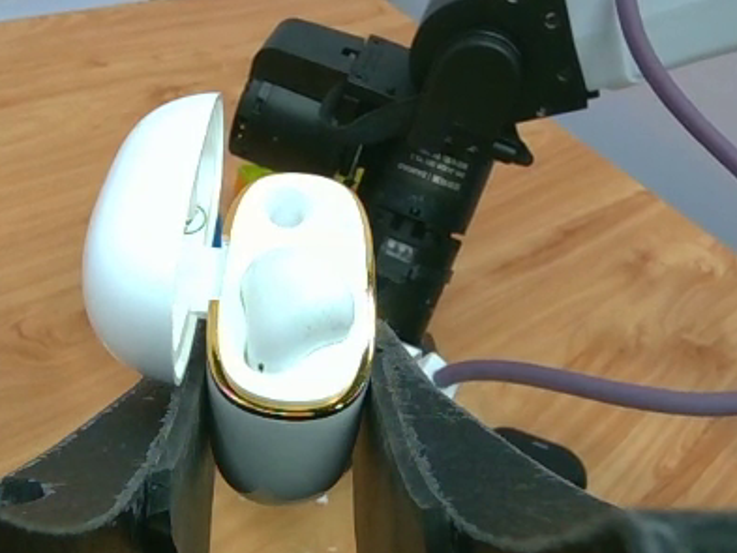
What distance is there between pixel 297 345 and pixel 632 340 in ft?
1.882

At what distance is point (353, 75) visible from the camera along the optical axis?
0.355 m

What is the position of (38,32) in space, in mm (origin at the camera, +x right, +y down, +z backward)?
(-296, -219, -694)

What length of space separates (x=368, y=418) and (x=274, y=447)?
0.50 inches

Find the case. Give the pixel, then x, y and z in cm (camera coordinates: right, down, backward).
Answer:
(291, 345), at (-1.0, 0.9, -10.4)

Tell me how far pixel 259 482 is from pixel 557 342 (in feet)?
1.722

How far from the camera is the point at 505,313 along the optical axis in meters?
0.614

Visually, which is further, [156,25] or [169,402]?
[156,25]

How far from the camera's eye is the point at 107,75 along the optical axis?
0.679 meters

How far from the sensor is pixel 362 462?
11.2 centimetres

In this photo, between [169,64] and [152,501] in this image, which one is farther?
[169,64]

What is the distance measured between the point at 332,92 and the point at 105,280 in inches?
10.99

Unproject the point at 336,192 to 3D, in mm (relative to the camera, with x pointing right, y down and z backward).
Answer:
(-5, -14, -132)

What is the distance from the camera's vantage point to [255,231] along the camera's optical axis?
0.405 feet

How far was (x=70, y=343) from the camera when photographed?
1.554 feet

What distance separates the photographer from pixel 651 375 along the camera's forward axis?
61.5cm

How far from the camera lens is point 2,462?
0.409 m

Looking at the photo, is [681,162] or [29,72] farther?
[681,162]
